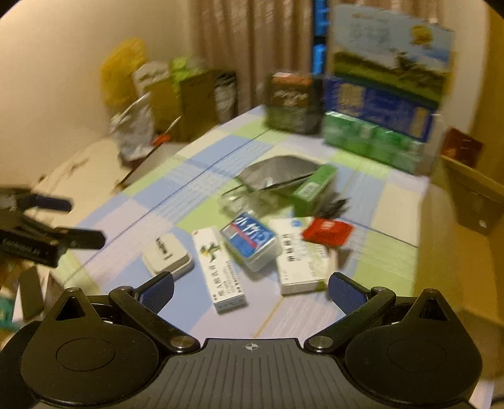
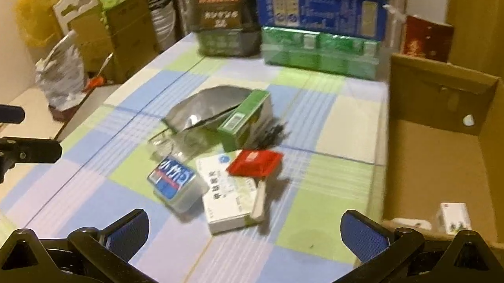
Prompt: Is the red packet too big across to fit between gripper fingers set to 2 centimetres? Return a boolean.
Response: True

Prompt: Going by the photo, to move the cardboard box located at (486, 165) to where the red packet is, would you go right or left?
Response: Left

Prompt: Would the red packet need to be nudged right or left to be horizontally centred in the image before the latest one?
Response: Left

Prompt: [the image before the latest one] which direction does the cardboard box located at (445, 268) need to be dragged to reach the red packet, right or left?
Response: Left

